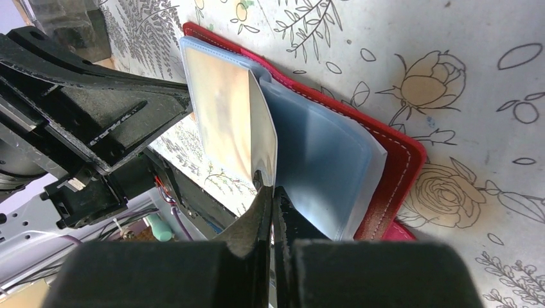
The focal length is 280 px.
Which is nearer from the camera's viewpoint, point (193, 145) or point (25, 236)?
point (193, 145)

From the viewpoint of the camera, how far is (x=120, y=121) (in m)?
0.187

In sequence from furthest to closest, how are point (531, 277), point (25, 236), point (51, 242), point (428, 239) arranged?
point (51, 242)
point (25, 236)
point (428, 239)
point (531, 277)

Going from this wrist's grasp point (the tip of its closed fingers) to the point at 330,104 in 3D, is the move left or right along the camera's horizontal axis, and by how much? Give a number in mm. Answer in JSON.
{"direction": "right", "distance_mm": 23}

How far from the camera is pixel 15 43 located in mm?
169

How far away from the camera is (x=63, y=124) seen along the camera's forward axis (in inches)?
6.84

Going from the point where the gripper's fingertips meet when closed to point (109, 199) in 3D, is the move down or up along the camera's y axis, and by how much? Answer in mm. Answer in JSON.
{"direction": "down", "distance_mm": 46}

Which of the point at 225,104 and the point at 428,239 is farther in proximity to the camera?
the point at 225,104

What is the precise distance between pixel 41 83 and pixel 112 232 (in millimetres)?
719

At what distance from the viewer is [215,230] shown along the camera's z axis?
14.24 inches

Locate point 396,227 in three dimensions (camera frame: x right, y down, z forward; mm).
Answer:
(51, 29, 116)

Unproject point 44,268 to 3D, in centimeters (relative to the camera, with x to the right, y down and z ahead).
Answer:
(-57.7, 27.8, 68.6)

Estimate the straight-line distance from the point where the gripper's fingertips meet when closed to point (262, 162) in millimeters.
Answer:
17

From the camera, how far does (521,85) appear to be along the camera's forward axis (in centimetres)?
6.6

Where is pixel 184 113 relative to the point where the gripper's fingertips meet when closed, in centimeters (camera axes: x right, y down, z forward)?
(-6.4, -4.9, 4.8)

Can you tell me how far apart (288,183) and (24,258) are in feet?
2.645

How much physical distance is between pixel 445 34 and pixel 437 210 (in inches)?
2.34

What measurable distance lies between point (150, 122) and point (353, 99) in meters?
0.146

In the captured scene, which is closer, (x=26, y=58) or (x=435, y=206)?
(x=435, y=206)

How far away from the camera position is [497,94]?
70 millimetres

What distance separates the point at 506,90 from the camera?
0.224ft

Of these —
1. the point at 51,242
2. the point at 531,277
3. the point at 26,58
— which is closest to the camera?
the point at 531,277

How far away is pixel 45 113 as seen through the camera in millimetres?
168

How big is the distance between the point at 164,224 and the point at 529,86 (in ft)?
2.722

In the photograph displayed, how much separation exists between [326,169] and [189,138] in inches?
7.63

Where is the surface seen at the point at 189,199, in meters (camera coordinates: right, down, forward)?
(-0.126, 0.062, 0.406)

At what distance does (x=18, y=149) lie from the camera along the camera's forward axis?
0.574 ft
